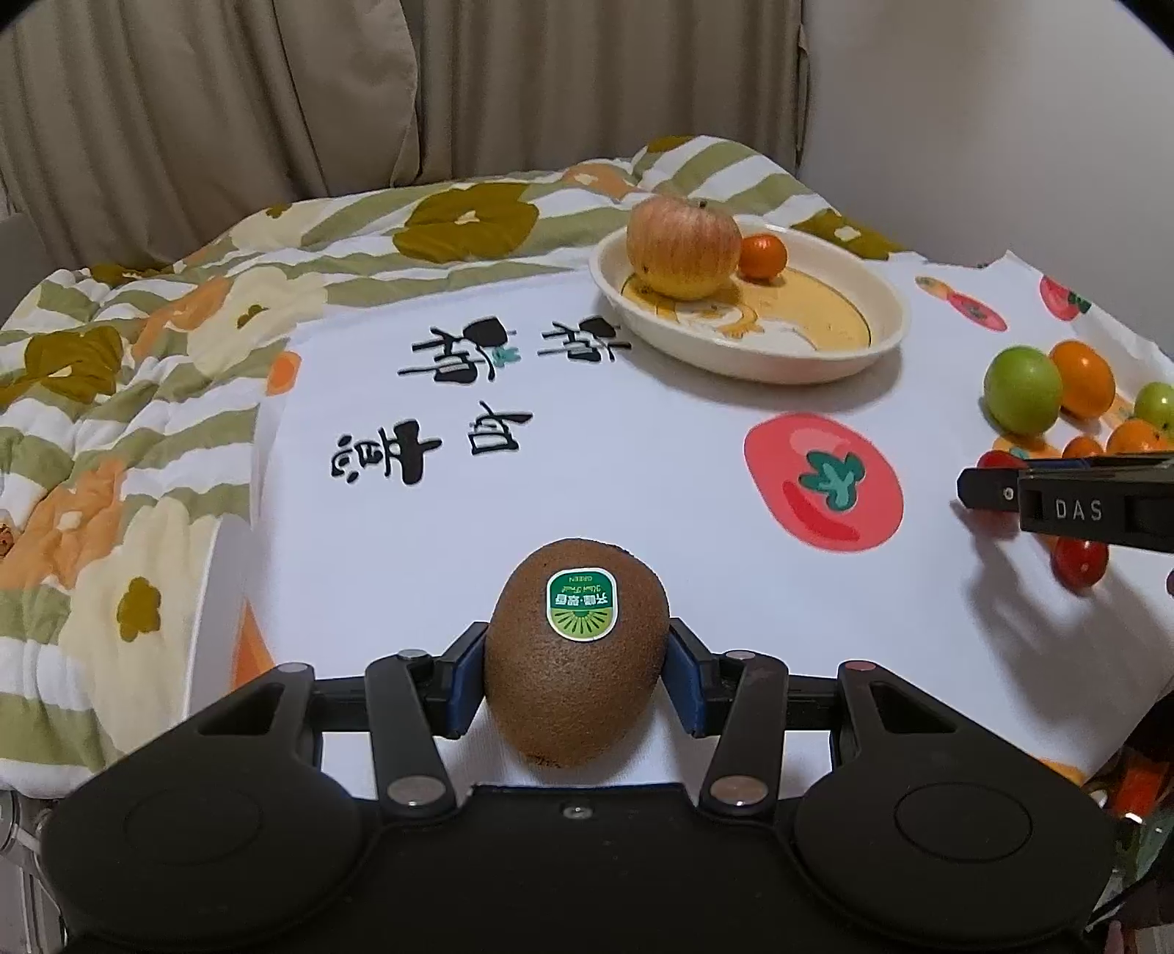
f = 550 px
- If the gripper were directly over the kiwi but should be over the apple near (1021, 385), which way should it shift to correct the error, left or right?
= right
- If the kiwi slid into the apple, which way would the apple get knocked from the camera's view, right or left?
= right
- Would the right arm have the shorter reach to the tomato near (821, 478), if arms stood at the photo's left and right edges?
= yes
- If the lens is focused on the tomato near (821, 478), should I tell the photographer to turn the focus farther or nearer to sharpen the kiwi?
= nearer
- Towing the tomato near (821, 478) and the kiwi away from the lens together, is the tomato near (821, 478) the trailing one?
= no
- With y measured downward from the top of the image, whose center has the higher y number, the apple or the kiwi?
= the kiwi
